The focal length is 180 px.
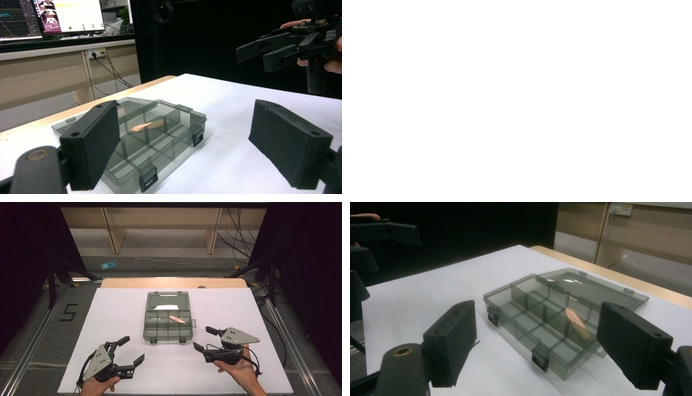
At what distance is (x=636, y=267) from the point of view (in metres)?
1.841

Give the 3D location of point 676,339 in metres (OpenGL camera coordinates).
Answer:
(0.251, -0.066, -0.280)

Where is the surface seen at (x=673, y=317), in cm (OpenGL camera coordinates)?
(28.4, -3.4, -32.5)

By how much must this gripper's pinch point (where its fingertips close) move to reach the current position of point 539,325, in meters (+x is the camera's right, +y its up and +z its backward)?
(0.024, -0.040, -0.200)

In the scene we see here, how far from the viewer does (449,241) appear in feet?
2.542

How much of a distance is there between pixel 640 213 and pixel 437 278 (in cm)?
145.0

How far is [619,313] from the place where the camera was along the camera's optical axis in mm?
73

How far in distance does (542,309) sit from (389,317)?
0.985 ft

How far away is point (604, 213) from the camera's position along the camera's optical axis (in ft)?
4.674

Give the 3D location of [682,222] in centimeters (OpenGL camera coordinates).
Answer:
(101.4, 47.7, -109.4)

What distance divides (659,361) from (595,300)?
12.83 inches

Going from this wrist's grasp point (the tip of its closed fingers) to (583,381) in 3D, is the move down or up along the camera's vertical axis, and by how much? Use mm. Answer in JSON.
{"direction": "down", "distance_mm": 101}

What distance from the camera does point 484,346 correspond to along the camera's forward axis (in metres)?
0.277

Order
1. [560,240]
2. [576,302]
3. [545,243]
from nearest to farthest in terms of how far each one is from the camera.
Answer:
1. [576,302]
2. [545,243]
3. [560,240]

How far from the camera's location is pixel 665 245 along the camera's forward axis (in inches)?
47.32

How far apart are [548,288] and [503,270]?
0.573 feet

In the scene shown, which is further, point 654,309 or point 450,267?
point 450,267

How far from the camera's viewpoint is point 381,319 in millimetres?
338

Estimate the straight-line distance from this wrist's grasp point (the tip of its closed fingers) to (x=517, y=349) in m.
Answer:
0.174

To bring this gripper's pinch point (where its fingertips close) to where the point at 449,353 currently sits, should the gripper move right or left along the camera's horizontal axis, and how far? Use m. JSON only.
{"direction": "left", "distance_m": 0.033}

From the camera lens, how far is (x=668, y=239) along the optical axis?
3.869ft

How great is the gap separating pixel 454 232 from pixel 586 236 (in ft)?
4.259

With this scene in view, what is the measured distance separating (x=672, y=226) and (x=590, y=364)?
1.381 m

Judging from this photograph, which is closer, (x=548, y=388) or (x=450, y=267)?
(x=548, y=388)

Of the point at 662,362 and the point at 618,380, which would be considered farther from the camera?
the point at 618,380

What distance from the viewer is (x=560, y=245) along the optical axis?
8.081ft

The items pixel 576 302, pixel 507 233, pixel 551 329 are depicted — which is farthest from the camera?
pixel 507 233
